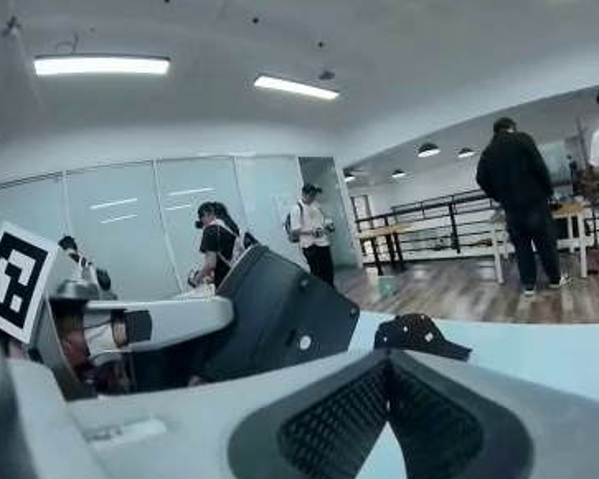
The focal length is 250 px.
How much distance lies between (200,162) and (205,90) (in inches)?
43.39

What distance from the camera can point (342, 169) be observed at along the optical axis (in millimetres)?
4719

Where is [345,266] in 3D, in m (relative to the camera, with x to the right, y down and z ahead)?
(0.887, 0.546, 4.885)

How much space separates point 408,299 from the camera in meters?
2.564

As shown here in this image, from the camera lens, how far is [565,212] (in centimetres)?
135.6

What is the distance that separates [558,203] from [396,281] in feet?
7.465

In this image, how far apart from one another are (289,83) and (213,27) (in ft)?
3.750

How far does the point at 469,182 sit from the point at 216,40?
278.06 inches

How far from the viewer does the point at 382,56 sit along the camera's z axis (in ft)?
10.605

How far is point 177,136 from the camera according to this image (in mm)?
3224

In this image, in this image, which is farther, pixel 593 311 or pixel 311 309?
pixel 593 311

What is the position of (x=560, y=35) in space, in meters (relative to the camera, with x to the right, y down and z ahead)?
(2.930, -2.630, 1.346)

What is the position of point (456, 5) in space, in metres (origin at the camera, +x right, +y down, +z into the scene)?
(1.700, -3.045, 1.976)

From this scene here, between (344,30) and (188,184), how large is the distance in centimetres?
284.2

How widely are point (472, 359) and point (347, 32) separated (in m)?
3.880

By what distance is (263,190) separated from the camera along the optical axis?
12.620ft

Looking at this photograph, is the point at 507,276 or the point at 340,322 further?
the point at 507,276

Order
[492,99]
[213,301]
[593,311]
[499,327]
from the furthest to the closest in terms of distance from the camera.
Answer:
[492,99] → [593,311] → [499,327] → [213,301]

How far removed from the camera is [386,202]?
7180mm

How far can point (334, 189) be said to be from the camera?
4632mm

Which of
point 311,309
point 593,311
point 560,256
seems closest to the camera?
point 311,309

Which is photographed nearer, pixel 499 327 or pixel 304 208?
pixel 499 327

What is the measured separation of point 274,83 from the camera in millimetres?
2585
